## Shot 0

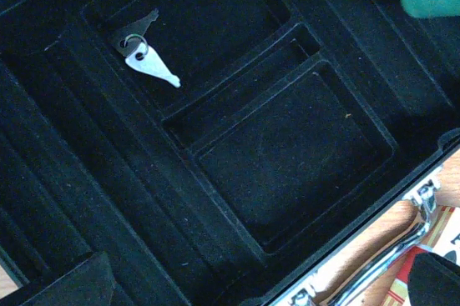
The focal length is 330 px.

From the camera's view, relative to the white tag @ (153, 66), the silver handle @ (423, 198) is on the right.
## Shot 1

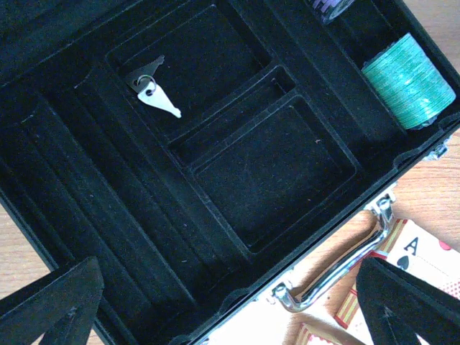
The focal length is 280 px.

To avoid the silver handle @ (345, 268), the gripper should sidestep left.
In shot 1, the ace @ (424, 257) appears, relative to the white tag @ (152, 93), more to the right.
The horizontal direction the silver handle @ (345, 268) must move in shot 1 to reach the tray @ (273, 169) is left.
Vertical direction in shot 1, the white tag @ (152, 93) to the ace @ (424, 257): down.
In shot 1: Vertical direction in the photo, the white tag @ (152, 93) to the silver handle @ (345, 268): down.
